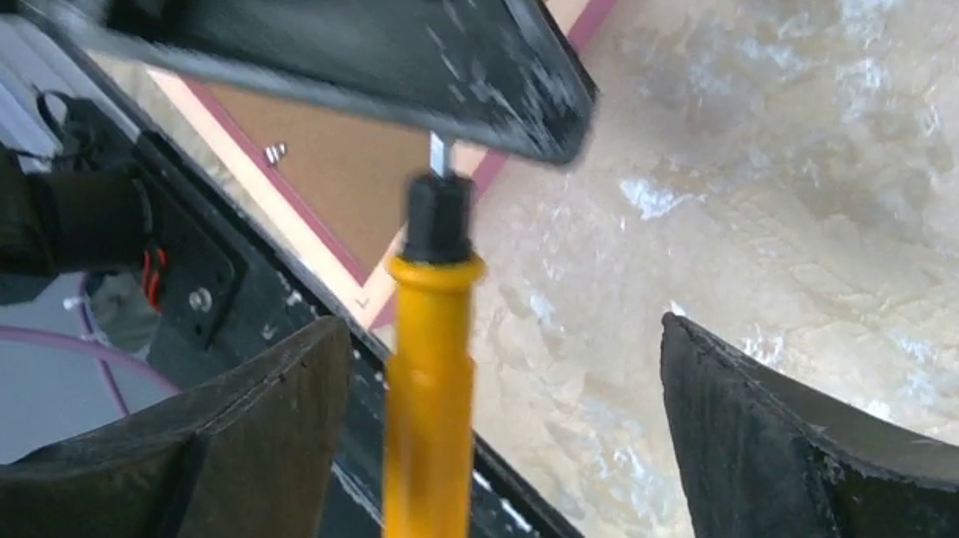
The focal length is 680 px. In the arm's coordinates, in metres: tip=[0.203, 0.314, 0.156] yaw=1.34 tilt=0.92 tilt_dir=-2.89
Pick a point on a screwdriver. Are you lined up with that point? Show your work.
Screwdriver: pixel (429, 425)
Going straight down, the gripper lands at: (501, 335)
Error right in the picture ≈ -0.003 m
Error up in the picture ≈ -0.014 m
Picture right, in the arm's axes = (cos(yaw), sin(yaw)) = (cos(1.34), sin(1.34)) = (0.229, 0.973)
Picture up, in the arm's axes = (-sin(yaw), cos(yaw)) = (-0.973, 0.229)
Move = error right × picture right + error up × picture up = -0.003 × (0.229, 0.973) + (-0.014) × (-0.973, 0.229) = (0.013, -0.006) m
Goal = tip + move = (0.203, 0.314) + (0.013, -0.006) = (0.216, 0.308) m
Distance to move = √(0.013² + (-0.006)²) = 0.014 m
Lined up (within 0.02 m)? 0.014 < 0.02, so yes
